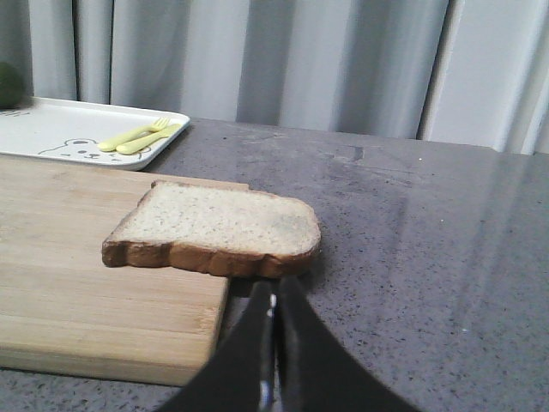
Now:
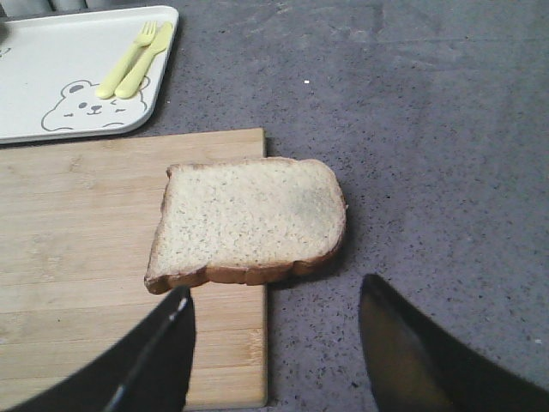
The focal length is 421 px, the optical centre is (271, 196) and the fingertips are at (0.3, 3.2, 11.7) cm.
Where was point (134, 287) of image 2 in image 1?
[85, 259]
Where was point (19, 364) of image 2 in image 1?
out of view
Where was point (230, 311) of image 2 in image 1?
[186, 290]
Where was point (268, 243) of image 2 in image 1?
[241, 239]
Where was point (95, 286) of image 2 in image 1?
[44, 251]
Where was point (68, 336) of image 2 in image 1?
out of view
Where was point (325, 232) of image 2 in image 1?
[299, 242]
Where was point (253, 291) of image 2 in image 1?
[215, 280]
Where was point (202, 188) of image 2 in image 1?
[184, 197]
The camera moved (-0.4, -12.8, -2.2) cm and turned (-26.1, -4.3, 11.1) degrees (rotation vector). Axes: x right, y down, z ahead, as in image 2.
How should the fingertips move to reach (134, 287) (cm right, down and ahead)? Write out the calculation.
In image 1: (85, 259)
Lens distortion: small
Corrected for the turn = (85, 259) rotated by (26.1, 4.3, -11.1) degrees = (115, 97)
Parallax in y = 97 - 287 = -190 px
Pixels from centre = 97 - 196 = -99 px
Depth = (focal length * move down - pixels from centre * move ahead) / parallax = (421 * (-12.8) - (-99) * (-2.2)) / (-190) = (-5388.8 - 217.8) / (-190) = -5606.6 / (-190) = 29.5 cm
Right of the camera = (x - centre x) * depth / focal length = (134 - 271) * 29.5 / 421 = -9.6 cm
Down from the camera = (y - centre y) * depth / focal length = (287 - 196) * 29.5 / 421 = 6.4 cm
Offset = (right, down, depth) - fingertips = (-9.6, 6.4, 29.5) - (0.3, 3.2, 11.7) = (-9.9, 3.2, 17.8) cm
Between the fingers? no
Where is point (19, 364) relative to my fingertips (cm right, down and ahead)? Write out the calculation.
In image 1: out of view, so can't triangulate
Depth by eye ~ 26.8 cm
Right of the camera ~ -15.9 cm
Down from the camera ~ 10.6 cm
Offset = (right, down, depth) - fingertips = (-15.9, 10.6, 26.8) - (0.3, 3.2, 11.7) = (-16.2, 7.4, 15.1) cm
Between the fingers? no
